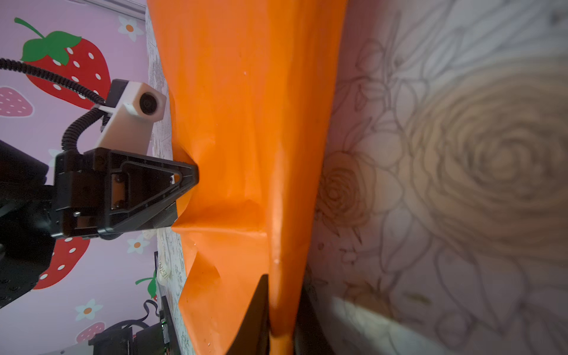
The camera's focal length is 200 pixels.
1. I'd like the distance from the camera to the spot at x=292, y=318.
7.4 centimetres or so.
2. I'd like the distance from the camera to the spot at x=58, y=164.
15.8 centimetres or so.
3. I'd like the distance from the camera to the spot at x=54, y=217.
14.9 centimetres or so.
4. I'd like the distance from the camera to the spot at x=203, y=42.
11.5 centimetres or so.
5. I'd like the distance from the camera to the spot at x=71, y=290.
58.7 centimetres or so.
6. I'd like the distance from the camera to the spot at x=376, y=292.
6.5 centimetres or so.
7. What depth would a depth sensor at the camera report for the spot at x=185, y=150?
The depth is 17.8 centimetres.
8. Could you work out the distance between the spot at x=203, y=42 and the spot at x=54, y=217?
Approximately 16.5 centimetres.
